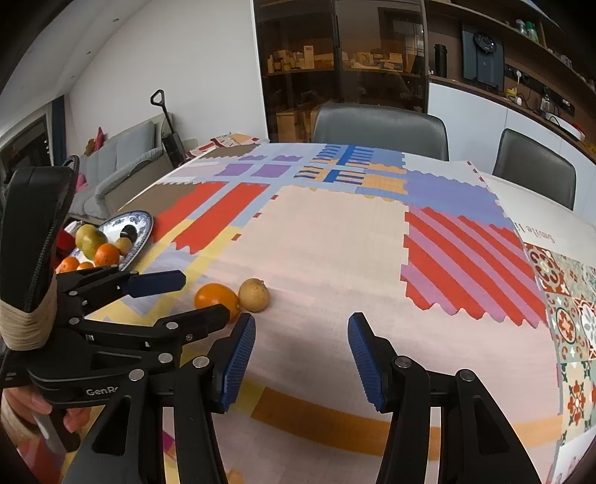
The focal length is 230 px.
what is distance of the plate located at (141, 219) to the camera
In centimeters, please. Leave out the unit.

30.9

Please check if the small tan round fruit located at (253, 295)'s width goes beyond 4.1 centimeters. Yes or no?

No

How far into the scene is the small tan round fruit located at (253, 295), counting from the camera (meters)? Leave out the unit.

0.174

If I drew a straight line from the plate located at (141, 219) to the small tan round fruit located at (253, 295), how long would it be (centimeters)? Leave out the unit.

27.9

